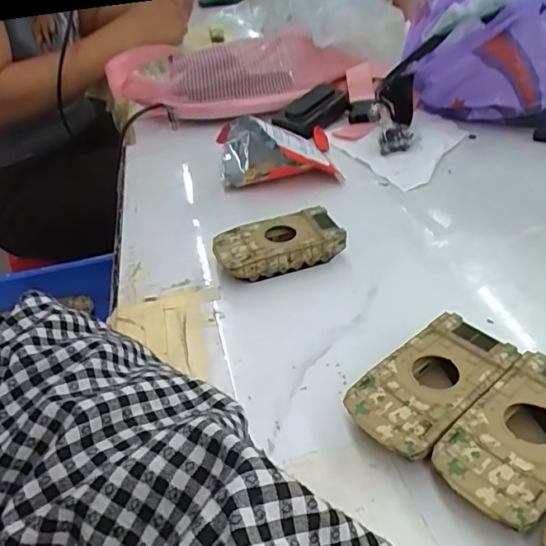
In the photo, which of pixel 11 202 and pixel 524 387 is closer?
pixel 524 387

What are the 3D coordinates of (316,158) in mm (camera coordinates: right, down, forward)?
(41, -109, 499)

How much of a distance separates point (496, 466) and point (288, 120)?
45.3 cm

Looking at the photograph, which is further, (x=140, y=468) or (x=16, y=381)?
(x=16, y=381)

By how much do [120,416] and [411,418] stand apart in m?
0.142

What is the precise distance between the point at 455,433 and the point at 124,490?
159mm

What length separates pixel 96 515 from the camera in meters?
0.173

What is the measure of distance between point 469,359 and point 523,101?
388 mm

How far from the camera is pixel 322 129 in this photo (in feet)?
2.005

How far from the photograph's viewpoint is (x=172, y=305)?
1.241ft

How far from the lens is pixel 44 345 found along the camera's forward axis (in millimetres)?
247

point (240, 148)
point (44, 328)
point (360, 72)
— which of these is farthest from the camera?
point (360, 72)

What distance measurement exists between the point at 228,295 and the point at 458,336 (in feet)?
0.545

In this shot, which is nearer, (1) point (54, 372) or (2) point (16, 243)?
(1) point (54, 372)

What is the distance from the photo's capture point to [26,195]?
3.215 ft

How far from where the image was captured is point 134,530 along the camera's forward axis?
0.172 meters

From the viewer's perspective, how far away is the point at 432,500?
25.3cm

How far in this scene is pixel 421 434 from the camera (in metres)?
0.255

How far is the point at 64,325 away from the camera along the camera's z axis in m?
0.271

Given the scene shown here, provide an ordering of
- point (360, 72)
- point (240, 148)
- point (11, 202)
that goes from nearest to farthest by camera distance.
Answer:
1. point (240, 148)
2. point (360, 72)
3. point (11, 202)

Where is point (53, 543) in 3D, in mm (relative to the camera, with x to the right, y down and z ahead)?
(-75, 92, 178)

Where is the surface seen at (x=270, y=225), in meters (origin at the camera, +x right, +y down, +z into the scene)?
(-0.002, -0.038, 0.417)

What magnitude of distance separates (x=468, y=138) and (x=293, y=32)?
0.285 meters
